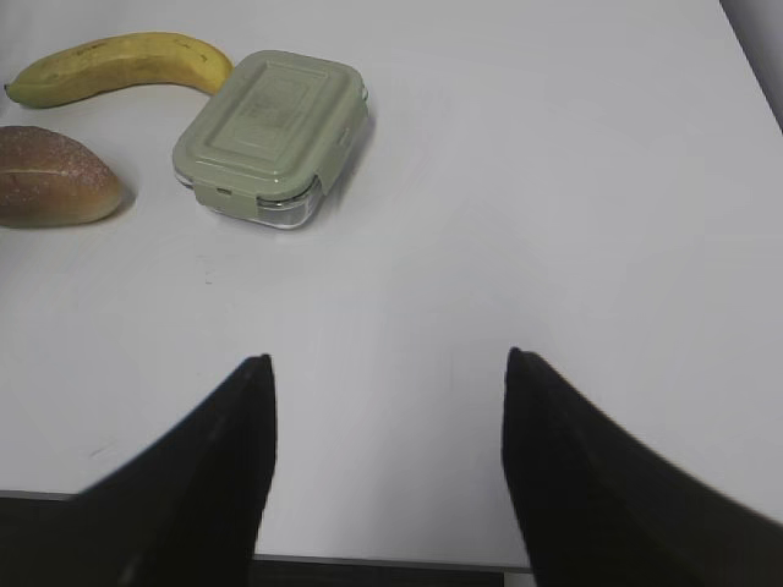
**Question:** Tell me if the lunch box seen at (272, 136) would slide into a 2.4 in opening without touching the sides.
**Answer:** no

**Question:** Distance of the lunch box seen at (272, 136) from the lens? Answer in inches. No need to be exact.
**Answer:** 16 in

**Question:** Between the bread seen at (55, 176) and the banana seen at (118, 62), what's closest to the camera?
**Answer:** the bread

